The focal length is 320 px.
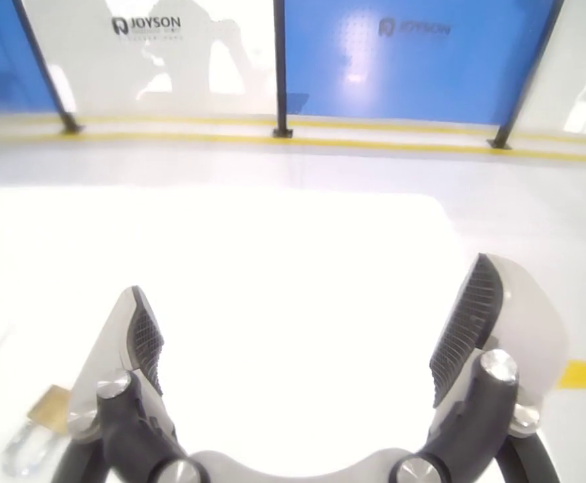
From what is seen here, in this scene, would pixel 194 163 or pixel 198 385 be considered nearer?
pixel 198 385

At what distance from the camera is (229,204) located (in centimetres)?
51.1

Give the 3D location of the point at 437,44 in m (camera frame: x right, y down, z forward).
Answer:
(0.809, -1.108, 1.807)

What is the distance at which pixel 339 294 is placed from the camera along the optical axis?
372 millimetres

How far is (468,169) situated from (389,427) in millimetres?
2003

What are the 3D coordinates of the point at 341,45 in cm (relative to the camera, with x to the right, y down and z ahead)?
(27.2, -110.5, 185.8)

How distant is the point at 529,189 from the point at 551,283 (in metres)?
0.761

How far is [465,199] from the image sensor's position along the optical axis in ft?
5.461

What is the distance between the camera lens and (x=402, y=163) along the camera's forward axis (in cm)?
194.9

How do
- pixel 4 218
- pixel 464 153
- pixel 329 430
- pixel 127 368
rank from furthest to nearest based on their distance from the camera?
1. pixel 464 153
2. pixel 4 218
3. pixel 329 430
4. pixel 127 368

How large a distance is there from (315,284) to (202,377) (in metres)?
0.163

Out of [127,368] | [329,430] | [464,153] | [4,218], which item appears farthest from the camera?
[464,153]

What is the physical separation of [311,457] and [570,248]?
5.569 feet

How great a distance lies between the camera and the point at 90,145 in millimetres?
2091

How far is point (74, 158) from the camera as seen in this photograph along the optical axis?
1.977 m

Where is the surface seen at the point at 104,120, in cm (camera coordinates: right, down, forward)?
(-128.2, -81.6, 225.4)

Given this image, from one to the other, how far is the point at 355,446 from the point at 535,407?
223 mm

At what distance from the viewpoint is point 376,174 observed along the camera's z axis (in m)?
1.847

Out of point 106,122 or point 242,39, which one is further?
point 106,122

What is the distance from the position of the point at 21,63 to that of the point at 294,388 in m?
2.726

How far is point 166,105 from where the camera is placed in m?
2.159

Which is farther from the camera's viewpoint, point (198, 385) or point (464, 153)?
point (464, 153)

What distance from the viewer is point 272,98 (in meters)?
2.088
